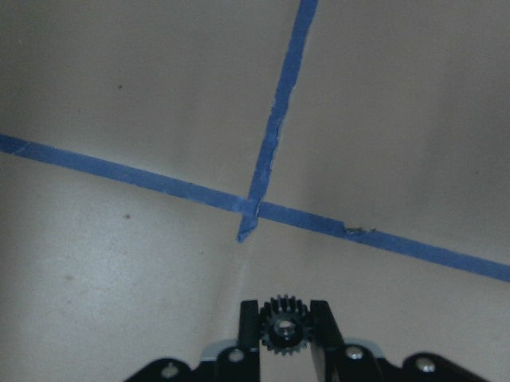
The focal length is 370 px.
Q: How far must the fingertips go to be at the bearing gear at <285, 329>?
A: 0.8 cm
